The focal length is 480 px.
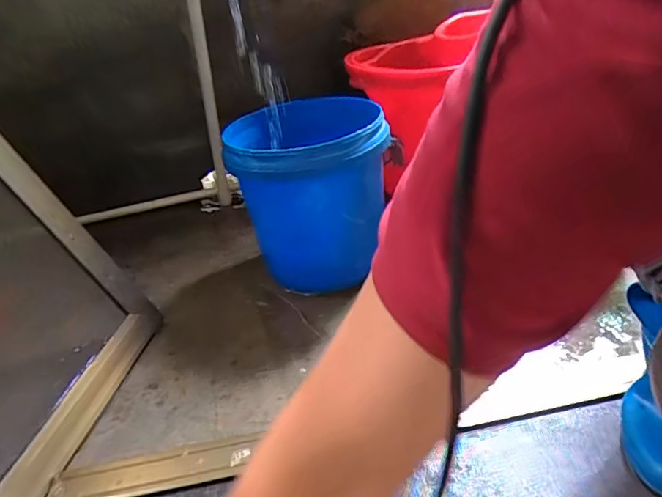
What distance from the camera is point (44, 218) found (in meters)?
0.67

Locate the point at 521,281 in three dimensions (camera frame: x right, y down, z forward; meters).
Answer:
(0.068, 0.012, 0.170)

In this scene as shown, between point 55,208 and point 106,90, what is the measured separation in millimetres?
549

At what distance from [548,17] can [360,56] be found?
0.97 metres

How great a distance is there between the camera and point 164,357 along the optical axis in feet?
2.37

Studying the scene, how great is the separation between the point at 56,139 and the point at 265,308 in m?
0.68

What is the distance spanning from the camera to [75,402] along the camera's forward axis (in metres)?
0.61

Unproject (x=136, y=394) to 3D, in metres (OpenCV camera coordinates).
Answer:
(-0.267, 0.201, 0.658)

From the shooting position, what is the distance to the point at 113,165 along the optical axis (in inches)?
45.40

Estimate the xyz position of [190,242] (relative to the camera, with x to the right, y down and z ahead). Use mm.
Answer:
(-316, -14, 1075)

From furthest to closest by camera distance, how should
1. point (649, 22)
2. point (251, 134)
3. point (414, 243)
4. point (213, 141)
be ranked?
point (213, 141) > point (251, 134) > point (414, 243) > point (649, 22)

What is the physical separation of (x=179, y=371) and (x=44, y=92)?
712 millimetres

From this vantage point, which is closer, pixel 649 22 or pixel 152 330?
pixel 649 22

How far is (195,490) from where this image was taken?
51.0 cm

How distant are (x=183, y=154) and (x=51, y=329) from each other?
1.844 ft

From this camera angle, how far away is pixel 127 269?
3.166 ft

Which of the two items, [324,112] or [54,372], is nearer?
[54,372]

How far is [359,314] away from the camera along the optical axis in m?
0.24

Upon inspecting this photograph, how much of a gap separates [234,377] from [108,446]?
0.575 ft

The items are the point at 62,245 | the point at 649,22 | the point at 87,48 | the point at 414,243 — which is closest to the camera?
the point at 649,22

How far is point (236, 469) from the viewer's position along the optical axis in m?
0.52

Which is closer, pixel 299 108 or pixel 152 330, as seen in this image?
pixel 152 330

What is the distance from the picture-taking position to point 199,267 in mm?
985
